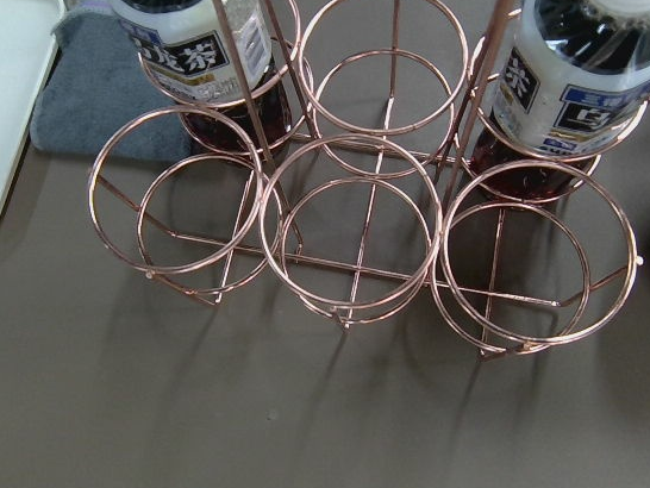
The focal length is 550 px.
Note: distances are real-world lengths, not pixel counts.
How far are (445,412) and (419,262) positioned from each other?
9.8 centimetres

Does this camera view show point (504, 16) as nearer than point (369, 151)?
Yes

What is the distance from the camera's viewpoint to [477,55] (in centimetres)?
27.7

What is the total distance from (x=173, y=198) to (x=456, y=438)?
0.250 metres

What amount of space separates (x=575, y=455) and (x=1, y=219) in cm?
41.8

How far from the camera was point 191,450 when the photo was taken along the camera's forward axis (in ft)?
1.143

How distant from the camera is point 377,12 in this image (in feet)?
1.383

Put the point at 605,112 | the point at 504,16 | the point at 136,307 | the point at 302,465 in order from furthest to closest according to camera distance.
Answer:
the point at 136,307 → the point at 302,465 → the point at 605,112 → the point at 504,16

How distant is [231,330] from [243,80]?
200mm

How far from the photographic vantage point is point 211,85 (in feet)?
0.881

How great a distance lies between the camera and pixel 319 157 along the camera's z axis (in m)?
0.394

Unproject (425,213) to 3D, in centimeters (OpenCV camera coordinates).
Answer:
(6.9, -2.1, 37.6)

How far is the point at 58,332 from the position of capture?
376 millimetres

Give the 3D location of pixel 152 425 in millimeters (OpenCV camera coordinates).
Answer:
(-110, 117, 354)

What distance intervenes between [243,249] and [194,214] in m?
0.046

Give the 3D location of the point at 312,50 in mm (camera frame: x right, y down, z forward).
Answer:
(-9, -145, 418)

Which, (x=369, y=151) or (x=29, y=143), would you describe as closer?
(x=369, y=151)

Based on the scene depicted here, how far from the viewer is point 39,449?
14.05 inches

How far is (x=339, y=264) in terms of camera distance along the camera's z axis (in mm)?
368

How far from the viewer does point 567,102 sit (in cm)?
21.6

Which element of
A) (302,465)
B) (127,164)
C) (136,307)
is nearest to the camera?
(302,465)

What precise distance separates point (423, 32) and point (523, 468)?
31.1 centimetres

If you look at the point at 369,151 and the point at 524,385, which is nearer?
the point at 524,385
